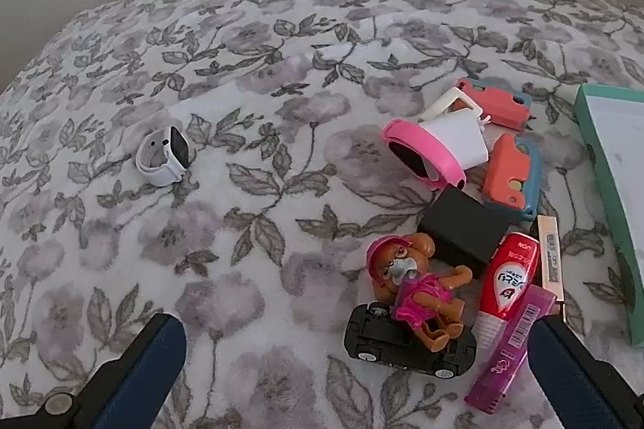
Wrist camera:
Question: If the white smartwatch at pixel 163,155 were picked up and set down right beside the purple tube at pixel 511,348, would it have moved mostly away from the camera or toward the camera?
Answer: Toward the camera

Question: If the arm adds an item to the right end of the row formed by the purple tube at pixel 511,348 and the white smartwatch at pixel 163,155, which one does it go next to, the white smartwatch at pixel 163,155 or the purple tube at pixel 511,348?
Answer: The purple tube

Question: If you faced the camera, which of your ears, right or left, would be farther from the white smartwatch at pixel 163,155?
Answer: Left

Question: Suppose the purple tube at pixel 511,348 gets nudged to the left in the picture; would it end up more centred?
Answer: Yes

